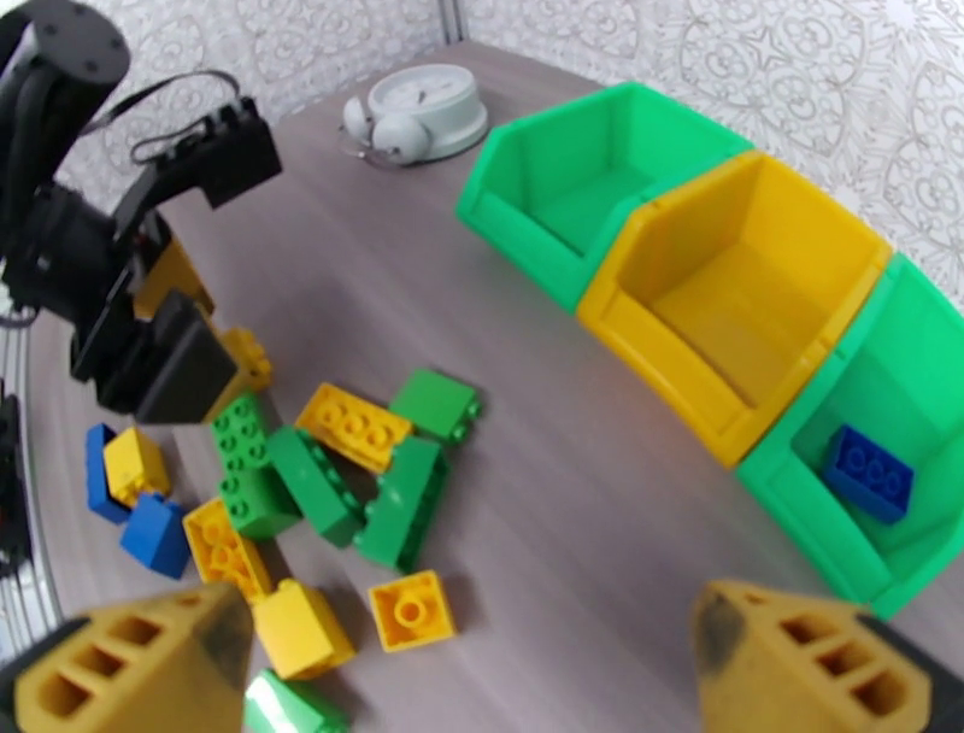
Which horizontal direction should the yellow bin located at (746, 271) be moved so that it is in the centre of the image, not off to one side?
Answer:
left
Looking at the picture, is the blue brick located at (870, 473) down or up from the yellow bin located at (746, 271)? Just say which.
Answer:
down
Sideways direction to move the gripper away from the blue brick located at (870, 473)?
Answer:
left
